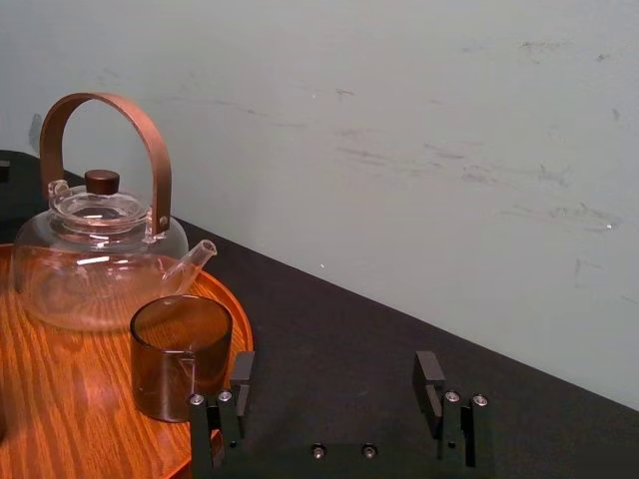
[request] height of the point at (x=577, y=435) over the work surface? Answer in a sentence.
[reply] It's 0.0 cm up.
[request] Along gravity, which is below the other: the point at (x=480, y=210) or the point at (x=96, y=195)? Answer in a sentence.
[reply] It's the point at (x=96, y=195).
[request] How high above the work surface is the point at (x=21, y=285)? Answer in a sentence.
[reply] It's 3.8 cm up.
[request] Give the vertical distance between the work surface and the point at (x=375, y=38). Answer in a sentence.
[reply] It's 27.3 cm up.
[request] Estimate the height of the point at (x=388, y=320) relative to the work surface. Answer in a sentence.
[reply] It's 0.0 cm up.
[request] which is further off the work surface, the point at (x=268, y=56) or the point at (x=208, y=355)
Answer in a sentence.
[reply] The point at (x=268, y=56) is higher.
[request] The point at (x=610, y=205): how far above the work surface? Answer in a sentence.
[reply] It's 16.7 cm up.
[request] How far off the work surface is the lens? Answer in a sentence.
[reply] The camera is at 22.2 cm.
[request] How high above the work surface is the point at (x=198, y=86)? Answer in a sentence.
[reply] It's 19.1 cm up.
